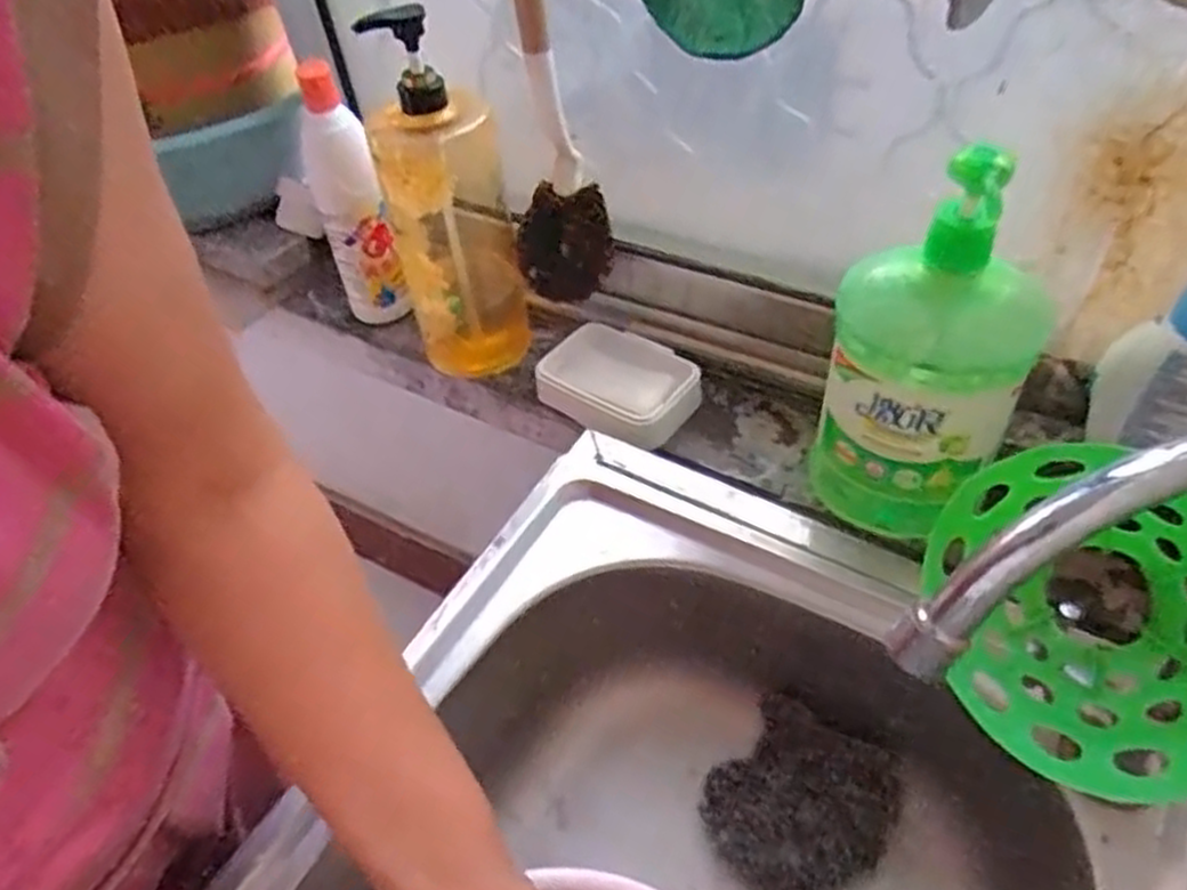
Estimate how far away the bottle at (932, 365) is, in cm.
53.6
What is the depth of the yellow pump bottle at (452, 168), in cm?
68.9
